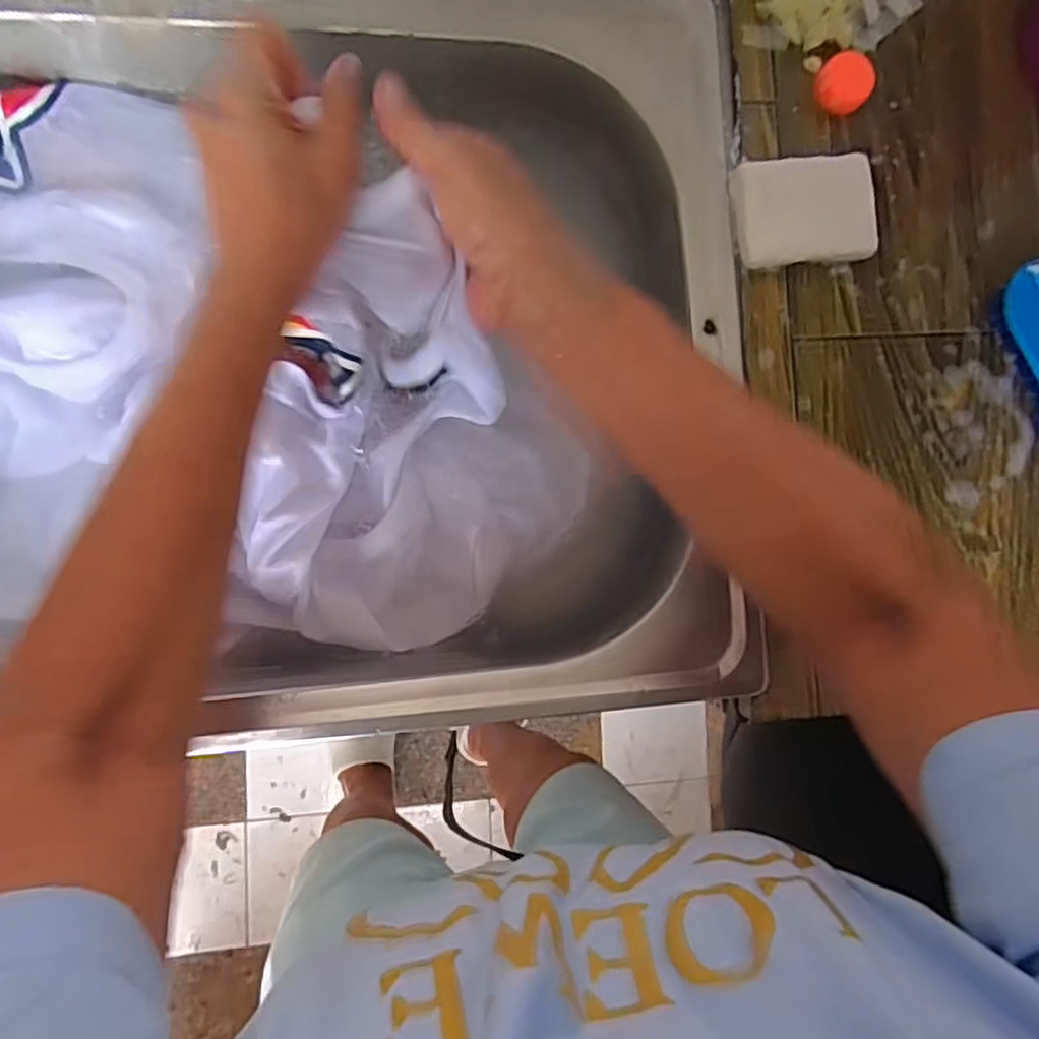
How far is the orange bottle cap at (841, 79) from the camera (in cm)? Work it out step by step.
Opposite edges: (845, 50), (845, 116)
Actual size ≈ 3.9 cm
Apparent size = 116 − 50 = 66 px
Focal length ≈ 690 px
Distance = focal length × actual size / apparent size = 690 × 3.9 / 66 = 40.8 cm
